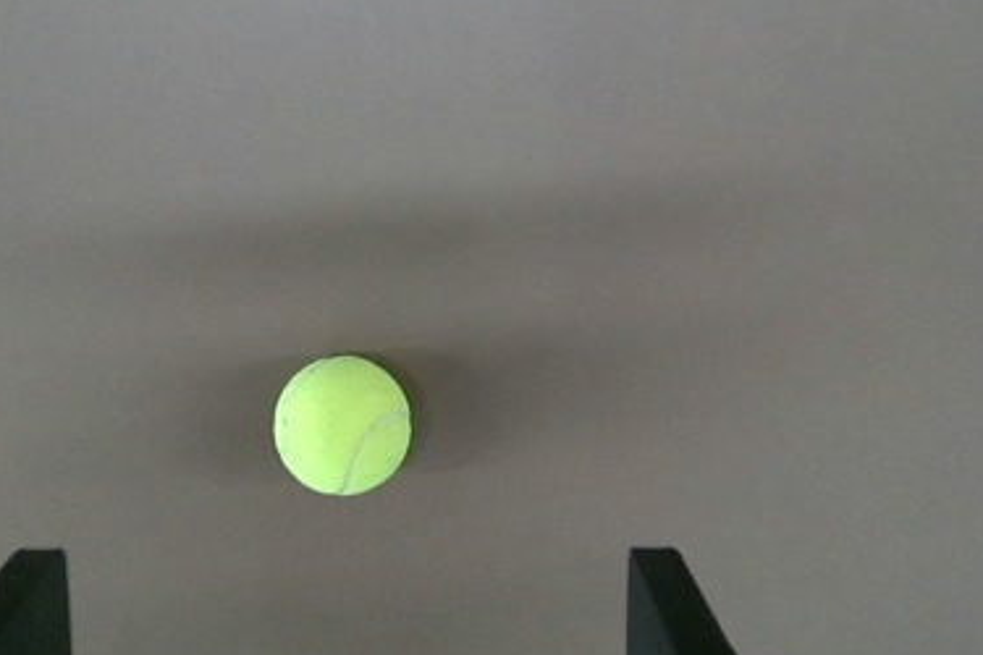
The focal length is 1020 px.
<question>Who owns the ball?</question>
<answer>I can't tell from the photo who owns the ball.</answer>
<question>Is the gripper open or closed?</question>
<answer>The gripper is open, with a wide gap between its two fingers.</answer>
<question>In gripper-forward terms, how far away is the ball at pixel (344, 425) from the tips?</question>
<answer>approximately 29.9 centimetres</answer>
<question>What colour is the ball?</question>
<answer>Bright yellow-green</answer>
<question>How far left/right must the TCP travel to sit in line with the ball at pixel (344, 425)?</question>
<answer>left by 2.2 centimetres</answer>
